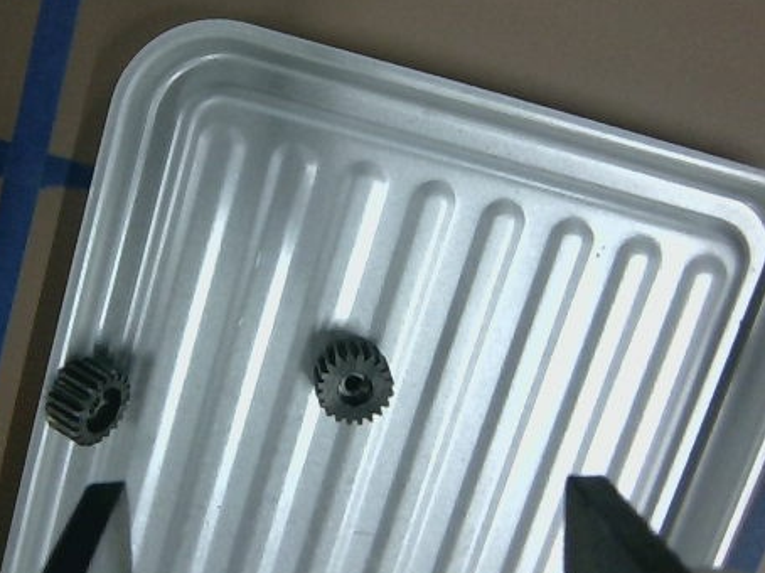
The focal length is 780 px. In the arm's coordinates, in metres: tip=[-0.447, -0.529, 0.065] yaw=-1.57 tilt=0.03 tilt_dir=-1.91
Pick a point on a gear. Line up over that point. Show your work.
Gear: pixel (354, 381)
Spot straight below the gripper: (322, 408)
Offset right in the image ≈ 0.009 m
Offset up in the image ≈ 0.005 m
Image right, in the arm's axes = (cos(yaw), sin(yaw)) = (cos(-1.57), sin(-1.57)) = (0.001, -1.000)
Image up, in the arm's axes = (-sin(yaw), cos(yaw)) = (1.000, 0.001)
Move = offset right × image right + offset up × image up = 0.009 × (0.001, -1.000) + 0.005 × (1.000, 0.001) = (0.005, -0.009) m
Target = tip + move = (-0.447, -0.529) + (0.005, -0.009) = (-0.442, -0.538) m
Distance to move = √(0.005² + (-0.009)²) = 0.010 m
Lined up before moving (within 0.02 m)? 0.010 < 0.02, so yes
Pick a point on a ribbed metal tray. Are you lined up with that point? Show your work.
Ribbed metal tray: pixel (587, 297)
Spot straight below the gripper: (322, 408)
Offset right in the image ≈ 0.076 m
Offset up in the image ≈ 0.026 m
Image right, in the arm's axes = (cos(yaw), sin(yaw)) = (cos(-1.57), sin(-1.57)) = (0.001, -1.000)
Image up, in the arm's axes = (-sin(yaw), cos(yaw)) = (1.000, 0.001)
Move = offset right × image right + offset up × image up = 0.076 × (0.001, -1.000) + 0.026 × (1.000, 0.001) = (0.026, -0.076) m
Target = tip + move = (-0.447, -0.529) + (0.026, -0.076) = (-0.421, -0.605) m
Distance to move = √(0.026² + (-0.076)²) = 0.080 m
Lined up (within 0.02 m)? 0.080 ≥ 0.02, so no
